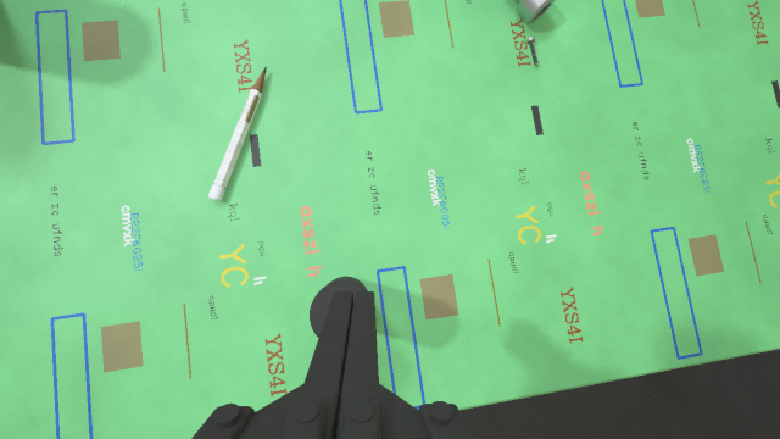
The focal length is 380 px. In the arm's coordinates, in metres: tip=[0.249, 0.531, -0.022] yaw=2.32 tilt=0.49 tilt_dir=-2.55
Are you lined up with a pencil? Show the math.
Pencil: pixel (237, 139)
Where the gripper would land: (354, 299)
Error right in the picture ≈ -0.074 m
Error up in the picture ≈ 0.095 m
Picture right, in the arm's axes = (cos(yaw), sin(yaw)) = (cos(2.32), sin(2.32)) = (-0.681, 0.732)
Picture up, in the arm's axes = (-sin(yaw), cos(yaw)) = (-0.732, -0.681)
Move = error right × picture right + error up × picture up = -0.074 × (-0.681, 0.732) + 0.095 × (-0.732, -0.681) = (-0.019, -0.119) m
Target = tip + move = (0.249, 0.531) + (-0.019, -0.119) = (0.230, 0.412) m
Distance to move = √((-0.019)² + (-0.119)²) = 0.121 m
Lined up (within 0.02 m)? 0.121 ≥ 0.02, so no
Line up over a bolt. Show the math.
Bolt: pixel (530, 42)
Where the gripper would land: (354, 299)
Error right in the picture ≈ 0.125 m
Error up in the picture ≈ 0.174 m
Picture right, in the arm's axes = (cos(yaw), sin(yaw)) = (cos(2.32), sin(2.32)) = (-0.681, 0.732)
Picture up, in the arm's axes = (-sin(yaw), cos(yaw)) = (-0.732, -0.681)
Move = error right × picture right + error up × picture up = 0.125 × (-0.681, 0.732) + 0.174 × (-0.732, -0.681) = (-0.212, -0.027) m
Target = tip + move = (0.249, 0.531) + (-0.212, -0.027) = (0.037, 0.504) m
Distance to move = √((-0.212)² + (-0.027)²) = 0.214 m
Lined up to begin with (within 0.02 m)? 0.214 ≥ 0.02, so no
